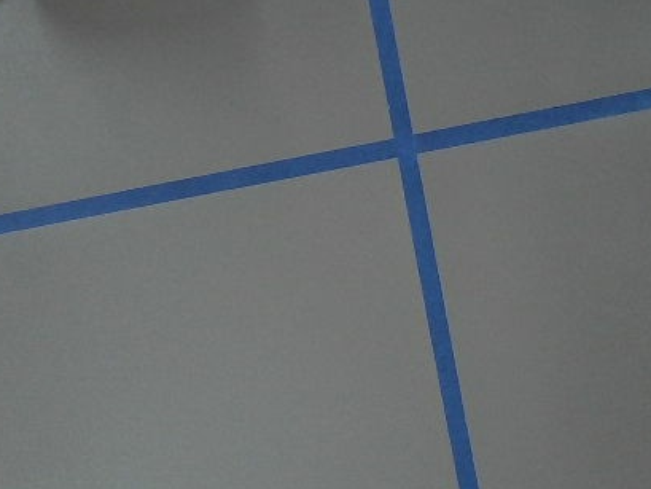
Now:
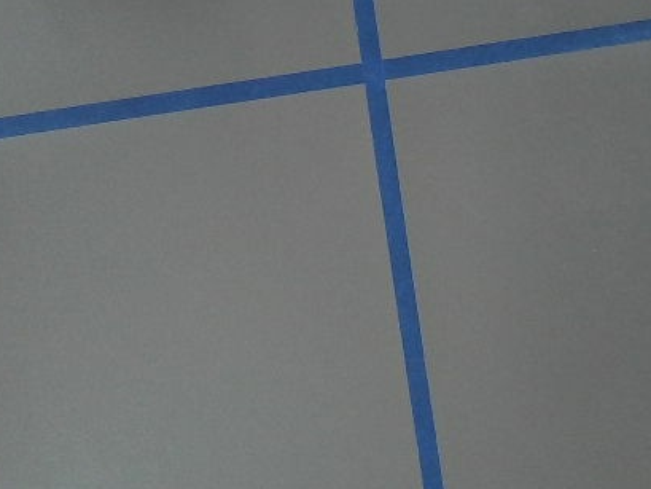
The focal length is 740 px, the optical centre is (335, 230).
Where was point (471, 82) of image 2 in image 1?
[501, 152]
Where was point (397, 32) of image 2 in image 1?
[426, 108]
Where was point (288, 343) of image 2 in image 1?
[334, 407]
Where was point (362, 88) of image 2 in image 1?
[395, 162]
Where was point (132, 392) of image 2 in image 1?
[188, 457]
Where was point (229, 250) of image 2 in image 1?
[275, 320]
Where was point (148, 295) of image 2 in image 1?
[200, 365]
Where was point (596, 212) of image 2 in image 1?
[629, 273]
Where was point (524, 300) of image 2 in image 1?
[561, 361]
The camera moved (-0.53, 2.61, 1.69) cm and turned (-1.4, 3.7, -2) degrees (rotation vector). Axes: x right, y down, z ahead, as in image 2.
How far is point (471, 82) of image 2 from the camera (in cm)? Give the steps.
Match in image 1: (501, 152)
Lens distortion: small
Corrected for the turn = (501, 152) rotated by (1.4, -3.7, 2) degrees = (455, 140)
Disparity in y = 140 - 82 = 58 px
Pixels from centre = 140 - 230 = -90 px
Depth = (focal length · move down - pixels from centre · move ahead) / disparity = (740 · 2.61 - (-90) · 1.69) / 58 = (1931.4 - (-152.1)) / 58 = 2083.5 / 58 = 35.9 cm
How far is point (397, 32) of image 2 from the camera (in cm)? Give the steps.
Match in image 1: (426, 108)
Lens distortion: small
Corrected for the turn = (426, 108) rotated by (1.4, -3.7, 2) degrees = (383, 93)
Disparity in y = 93 - 32 = 61 px
Pixels from centre = 93 - 230 = -137 px
Depth = (focal length · move down - pixels from centre · move ahead) / disparity = (740 · 2.61 - (-137) · 1.69) / 61 = (1931.4 - (-231.53)) / 61 = 2162.93 / 61 = 35.5 cm
